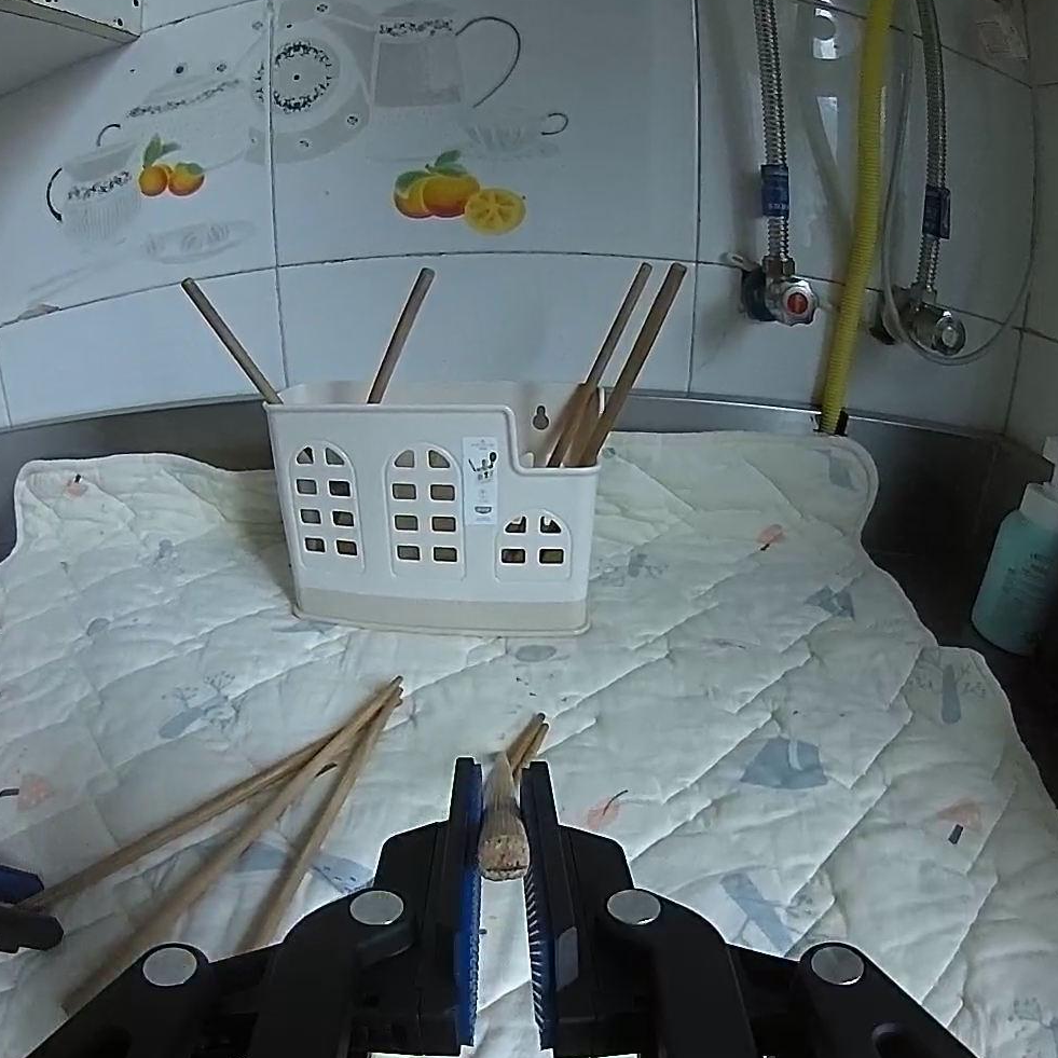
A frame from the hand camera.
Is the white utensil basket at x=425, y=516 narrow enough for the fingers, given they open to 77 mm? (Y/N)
N

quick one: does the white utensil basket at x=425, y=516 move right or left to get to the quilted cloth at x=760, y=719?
right

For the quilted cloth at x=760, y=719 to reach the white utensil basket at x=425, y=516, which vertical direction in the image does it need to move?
up

